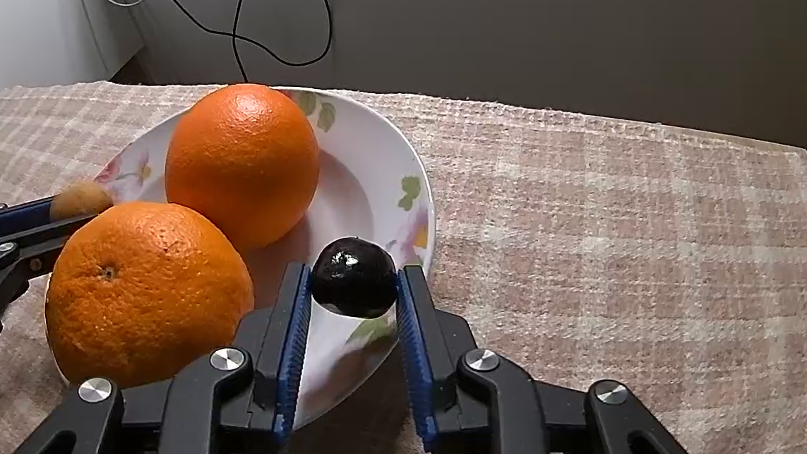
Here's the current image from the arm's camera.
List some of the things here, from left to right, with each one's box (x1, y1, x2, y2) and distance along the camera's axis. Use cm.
1. orange fruit: [45, 201, 253, 388]; 10.5 cm
2. white floral plate: [95, 88, 436, 427]; 18.3 cm
3. orange fruit: [165, 84, 319, 251]; 15.1 cm

